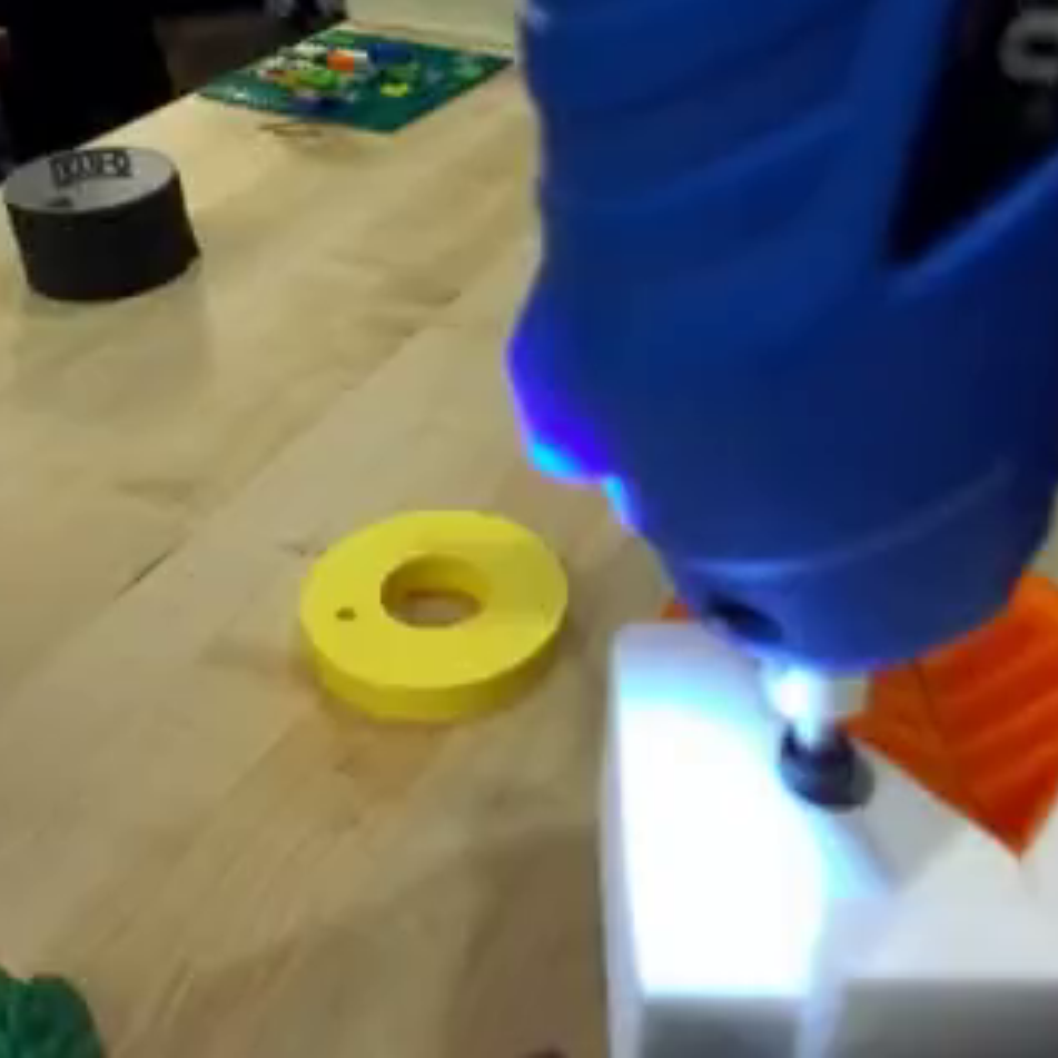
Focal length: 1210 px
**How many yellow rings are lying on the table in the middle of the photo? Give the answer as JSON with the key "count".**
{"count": 1}

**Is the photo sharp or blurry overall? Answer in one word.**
Blurry

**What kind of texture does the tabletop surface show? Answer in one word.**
Woodgrain

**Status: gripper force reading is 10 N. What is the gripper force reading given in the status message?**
The gripper force reading is 10 N.

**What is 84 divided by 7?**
84 divided by 7 is 12.

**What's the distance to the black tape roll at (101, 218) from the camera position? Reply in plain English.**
About 23.4 in.

